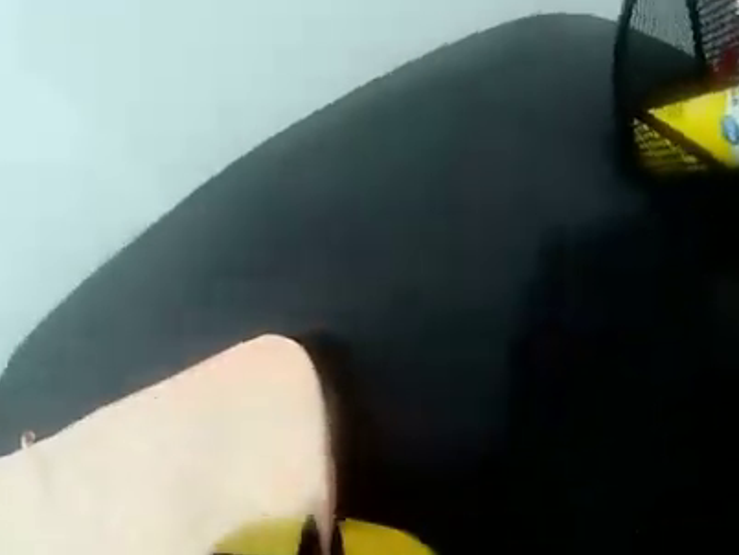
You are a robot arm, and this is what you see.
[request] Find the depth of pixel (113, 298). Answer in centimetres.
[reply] 32.6cm
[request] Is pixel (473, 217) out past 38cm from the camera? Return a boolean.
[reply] false
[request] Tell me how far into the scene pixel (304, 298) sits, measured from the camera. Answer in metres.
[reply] 0.174m
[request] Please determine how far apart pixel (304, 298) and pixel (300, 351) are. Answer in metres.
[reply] 0.037m
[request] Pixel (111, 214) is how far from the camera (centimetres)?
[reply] 41.6cm
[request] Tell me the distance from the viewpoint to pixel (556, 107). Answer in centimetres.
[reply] 18.3cm
